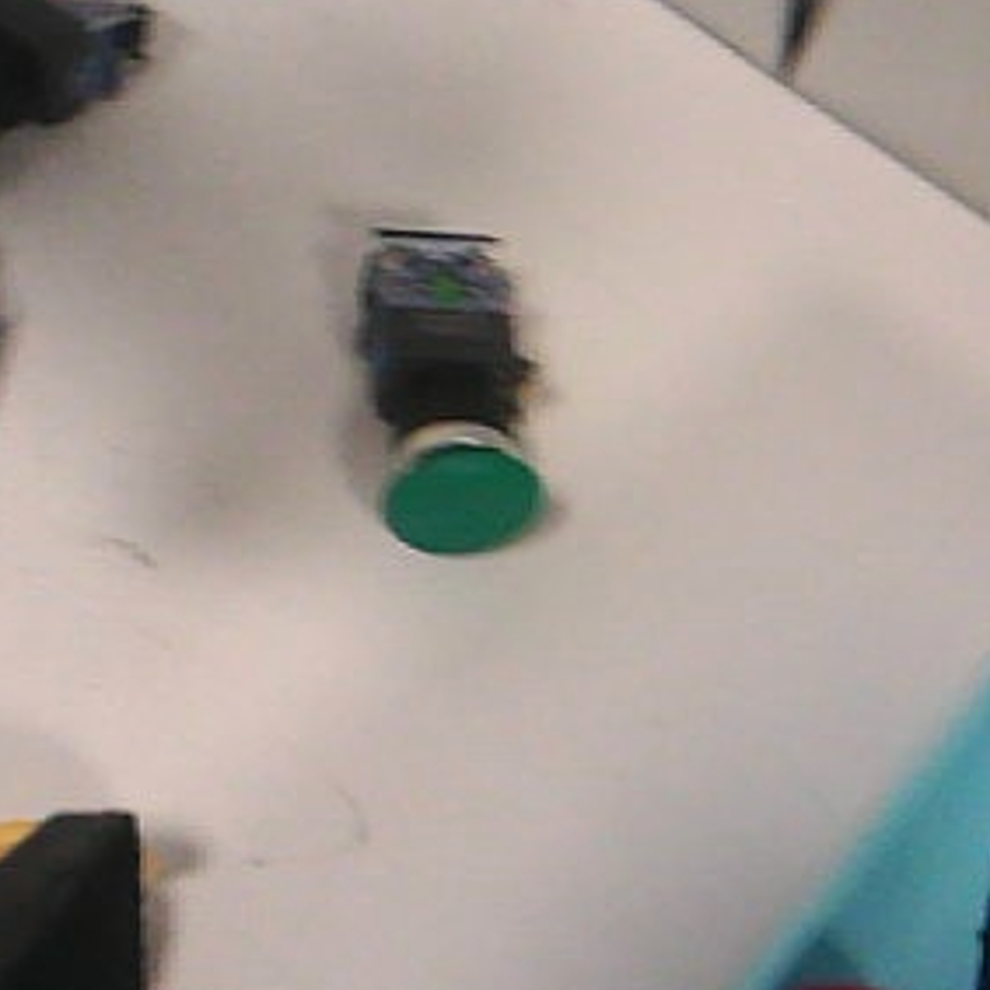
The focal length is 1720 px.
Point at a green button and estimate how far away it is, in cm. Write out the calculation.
Location: (463, 498)
Endpoints: (386, 498), (540, 498)
Span in the image = 540 - 386 = 154 px
Real span ≈ 3.6 cm
Depth = focal length × real span / span in the image = 1720 × 3.6 / 154 = 40.2 cm
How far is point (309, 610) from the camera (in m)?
0.41
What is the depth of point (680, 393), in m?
0.47
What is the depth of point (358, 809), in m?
0.38
